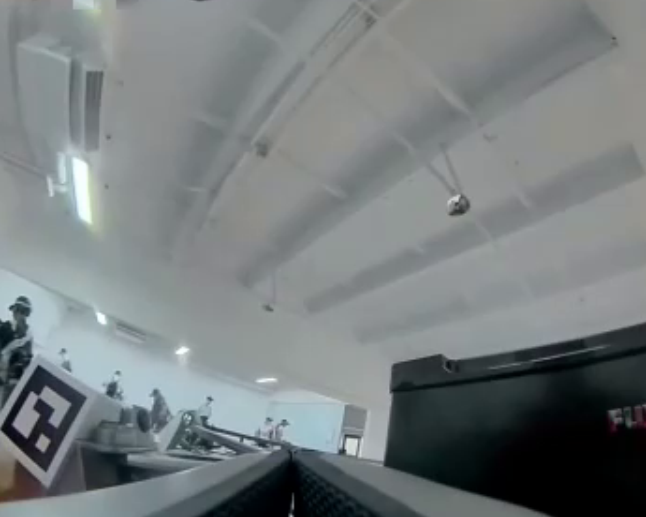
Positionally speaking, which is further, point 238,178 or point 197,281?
point 197,281

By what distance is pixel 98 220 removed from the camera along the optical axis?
148.05 inches

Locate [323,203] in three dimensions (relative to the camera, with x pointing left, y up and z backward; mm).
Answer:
(-4, 661, -3384)

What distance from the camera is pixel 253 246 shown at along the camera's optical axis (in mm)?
4191

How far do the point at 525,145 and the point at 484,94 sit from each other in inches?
28.12

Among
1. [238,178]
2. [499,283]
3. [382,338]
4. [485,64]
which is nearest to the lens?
[485,64]

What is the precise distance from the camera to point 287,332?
5462mm

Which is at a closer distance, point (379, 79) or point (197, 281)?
point (379, 79)

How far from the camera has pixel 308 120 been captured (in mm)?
2576

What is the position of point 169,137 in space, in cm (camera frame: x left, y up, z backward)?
(157.2, 131.8, -266.4)

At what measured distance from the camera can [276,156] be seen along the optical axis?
114.00 inches

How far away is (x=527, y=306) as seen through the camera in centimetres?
407.1

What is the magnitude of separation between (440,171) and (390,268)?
6.104 feet

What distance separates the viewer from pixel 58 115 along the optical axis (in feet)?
5.605

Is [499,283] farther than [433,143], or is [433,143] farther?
[499,283]

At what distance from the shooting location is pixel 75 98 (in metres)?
1.594

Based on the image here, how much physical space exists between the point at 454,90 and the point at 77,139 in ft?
10.426

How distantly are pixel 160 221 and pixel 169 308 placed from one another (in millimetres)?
1638

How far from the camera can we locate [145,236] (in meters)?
4.068

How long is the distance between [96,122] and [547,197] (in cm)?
444.4

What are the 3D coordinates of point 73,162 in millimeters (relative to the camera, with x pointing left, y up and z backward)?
(2356, 1030, -2125)

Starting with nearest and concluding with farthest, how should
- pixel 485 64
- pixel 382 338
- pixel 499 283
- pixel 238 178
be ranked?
pixel 485 64 → pixel 238 178 → pixel 499 283 → pixel 382 338

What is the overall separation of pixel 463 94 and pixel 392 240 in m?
2.042
